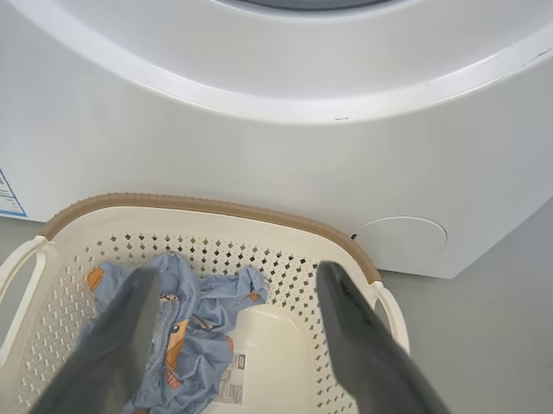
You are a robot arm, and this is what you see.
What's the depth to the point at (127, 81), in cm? 26.9cm
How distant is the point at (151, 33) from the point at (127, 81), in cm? 3.6cm
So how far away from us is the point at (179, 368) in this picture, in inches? 13.3in
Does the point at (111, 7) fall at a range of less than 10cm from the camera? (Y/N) N
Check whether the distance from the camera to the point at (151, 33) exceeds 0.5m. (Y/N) N
